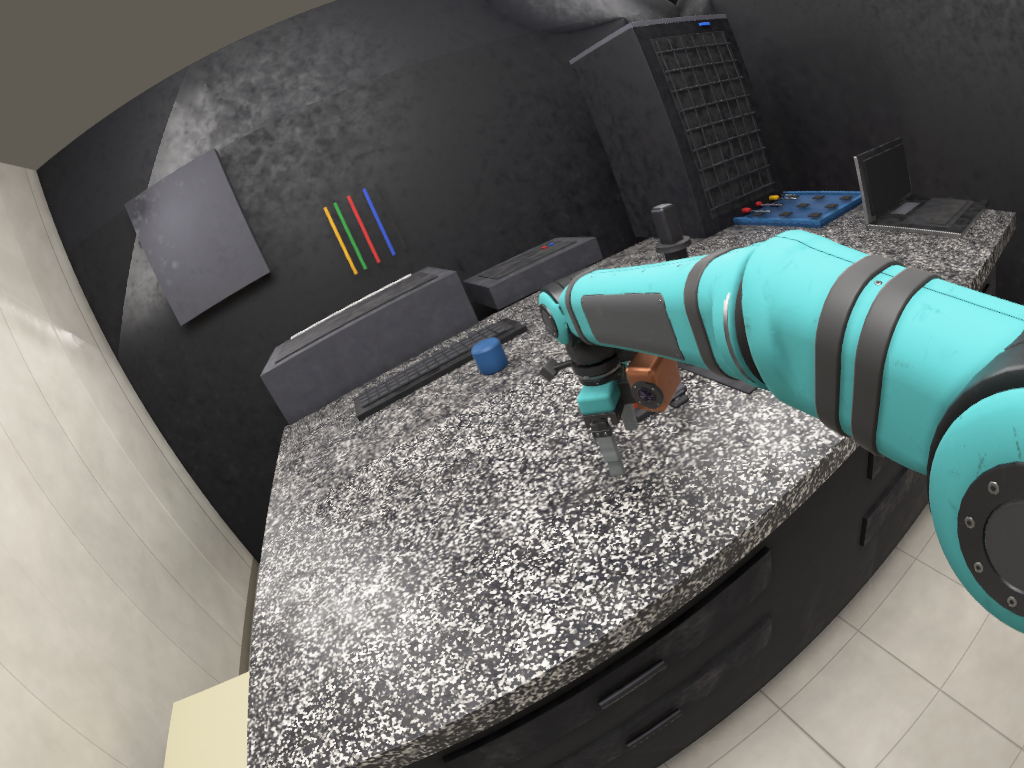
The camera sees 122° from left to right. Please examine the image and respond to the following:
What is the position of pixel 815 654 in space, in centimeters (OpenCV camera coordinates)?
(78.0, 69.6, 92.6)

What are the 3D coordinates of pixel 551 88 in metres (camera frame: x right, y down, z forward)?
(0.210, -1.569, 2.216)

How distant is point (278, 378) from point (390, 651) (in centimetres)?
128.1

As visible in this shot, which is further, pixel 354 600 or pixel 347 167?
pixel 347 167

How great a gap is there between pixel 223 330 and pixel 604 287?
211.2 cm

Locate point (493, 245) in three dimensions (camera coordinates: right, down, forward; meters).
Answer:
(-0.093, -0.697, 2.350)

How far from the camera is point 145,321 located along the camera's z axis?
1.805m

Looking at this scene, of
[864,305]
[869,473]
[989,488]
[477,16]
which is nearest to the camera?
[989,488]

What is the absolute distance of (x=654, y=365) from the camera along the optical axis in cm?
51.9

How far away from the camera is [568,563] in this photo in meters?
0.622

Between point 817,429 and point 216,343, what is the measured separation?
2312 mm

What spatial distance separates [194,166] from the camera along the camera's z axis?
5.425ft

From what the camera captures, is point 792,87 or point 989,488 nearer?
point 989,488

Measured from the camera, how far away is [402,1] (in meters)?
1.815

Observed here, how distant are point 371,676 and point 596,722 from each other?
0.404m

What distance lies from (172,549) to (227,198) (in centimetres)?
153.2

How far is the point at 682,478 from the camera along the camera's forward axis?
677mm

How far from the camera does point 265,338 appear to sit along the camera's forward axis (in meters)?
2.060

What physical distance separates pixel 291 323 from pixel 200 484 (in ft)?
3.252

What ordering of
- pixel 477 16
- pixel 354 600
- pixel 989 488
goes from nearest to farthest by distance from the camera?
pixel 989 488 → pixel 354 600 → pixel 477 16

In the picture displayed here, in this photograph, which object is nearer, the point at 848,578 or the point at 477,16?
the point at 848,578

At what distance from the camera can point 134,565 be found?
4.192ft

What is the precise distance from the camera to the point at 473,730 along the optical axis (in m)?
0.472
